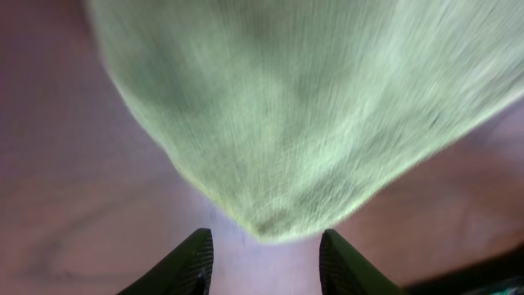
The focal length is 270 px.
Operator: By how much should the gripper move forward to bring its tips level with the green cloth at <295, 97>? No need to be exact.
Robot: 6 cm.
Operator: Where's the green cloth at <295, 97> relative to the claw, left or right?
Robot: Right.
